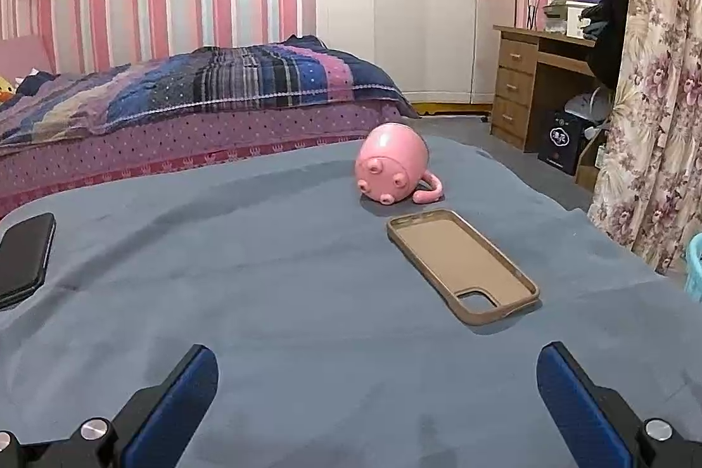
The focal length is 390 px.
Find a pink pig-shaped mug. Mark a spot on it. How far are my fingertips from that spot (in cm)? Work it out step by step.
Where the fingertips would meet: at (373, 341), depth ≈ 13.1 cm
Pink pig-shaped mug: at (391, 163), depth ≈ 40.5 cm
Ahead = object depth - fingertip depth = 40.5 - 13.1 = 27.4 cm
Right of the fingertips ≈ 1.8 cm
Down from the fingertips ≈ -11.4 cm
Total distance = sqrt(ahead^2 + right^2 + down^2) = sqrt(27.4^2 + 1.8^2 + (-11.4)^2) = 29.7 cm
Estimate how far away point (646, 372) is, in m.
0.224
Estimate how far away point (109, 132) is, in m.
1.026
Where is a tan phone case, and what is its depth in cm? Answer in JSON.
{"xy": [443, 246], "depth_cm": 35.4}
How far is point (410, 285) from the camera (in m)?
0.310
